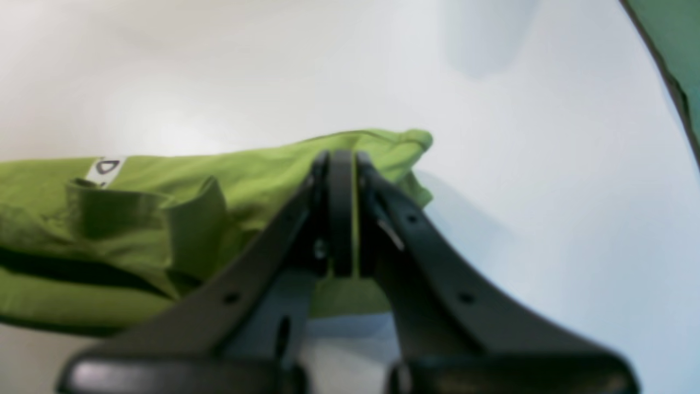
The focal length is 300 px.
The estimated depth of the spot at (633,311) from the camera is 7.0in.
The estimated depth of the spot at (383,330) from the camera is 6.9in.
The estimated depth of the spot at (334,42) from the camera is 10.3in.
